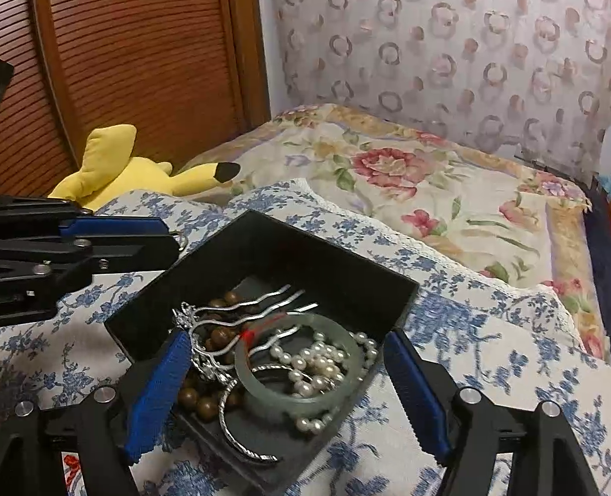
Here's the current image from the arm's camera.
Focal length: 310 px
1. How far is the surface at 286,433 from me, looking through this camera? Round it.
The camera is 15 cm from the surface at 286,433.
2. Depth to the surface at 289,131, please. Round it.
Roughly 110 cm.
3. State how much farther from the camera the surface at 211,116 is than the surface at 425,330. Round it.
Estimated 87 cm.
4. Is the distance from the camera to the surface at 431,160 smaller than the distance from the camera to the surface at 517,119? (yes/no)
Yes.
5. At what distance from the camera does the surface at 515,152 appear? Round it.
Maybe 149 cm.
